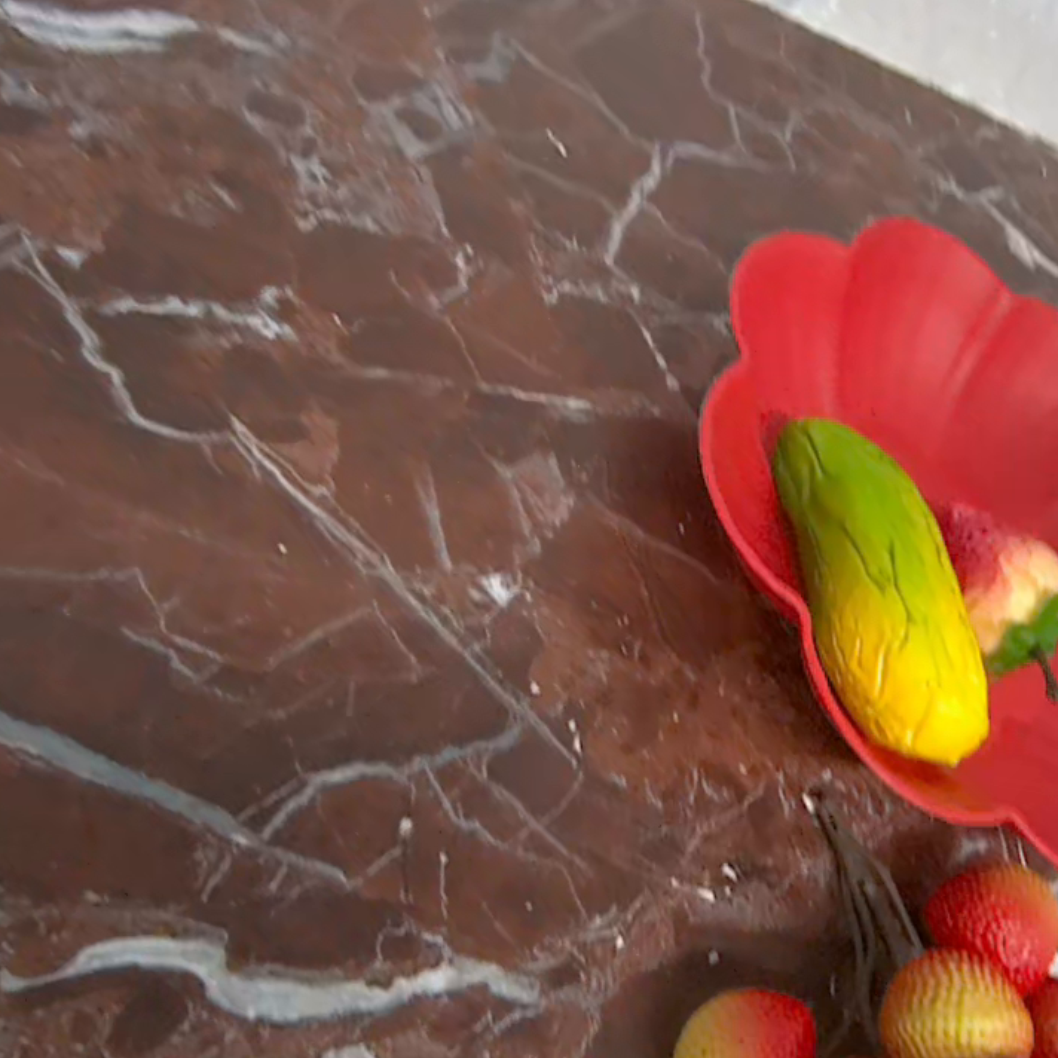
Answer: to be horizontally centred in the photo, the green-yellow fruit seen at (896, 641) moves left.
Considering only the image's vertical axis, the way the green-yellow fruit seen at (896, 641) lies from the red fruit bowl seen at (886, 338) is down.
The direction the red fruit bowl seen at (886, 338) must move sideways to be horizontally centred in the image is left.
